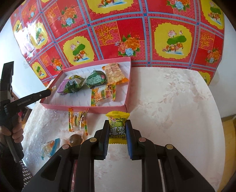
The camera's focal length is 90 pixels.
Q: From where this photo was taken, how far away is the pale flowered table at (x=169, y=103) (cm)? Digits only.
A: 16.2
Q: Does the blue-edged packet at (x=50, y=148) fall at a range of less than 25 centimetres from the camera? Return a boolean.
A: true
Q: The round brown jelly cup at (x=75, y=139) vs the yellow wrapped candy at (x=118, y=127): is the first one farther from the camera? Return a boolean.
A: true
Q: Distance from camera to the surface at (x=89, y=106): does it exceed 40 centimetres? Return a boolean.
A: false
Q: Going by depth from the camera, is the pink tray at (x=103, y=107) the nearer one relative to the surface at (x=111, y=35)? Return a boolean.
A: true
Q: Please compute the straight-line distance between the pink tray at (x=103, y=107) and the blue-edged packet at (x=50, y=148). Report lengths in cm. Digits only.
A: 15.0
